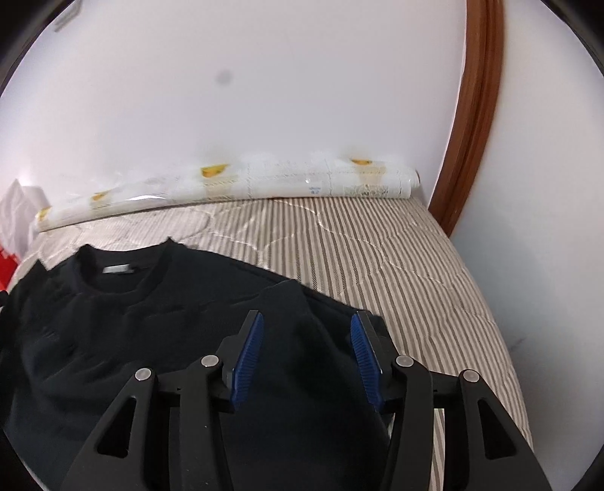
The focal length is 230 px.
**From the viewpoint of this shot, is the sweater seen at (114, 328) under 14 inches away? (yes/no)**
Yes.

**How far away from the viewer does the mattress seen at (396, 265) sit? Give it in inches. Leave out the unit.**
10.6

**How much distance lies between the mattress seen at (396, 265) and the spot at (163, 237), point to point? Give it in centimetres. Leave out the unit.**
31.8

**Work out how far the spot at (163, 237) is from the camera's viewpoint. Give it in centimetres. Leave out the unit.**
29.1

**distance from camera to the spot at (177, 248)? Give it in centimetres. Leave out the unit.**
24.4

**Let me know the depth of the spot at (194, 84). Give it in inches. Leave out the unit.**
10.7

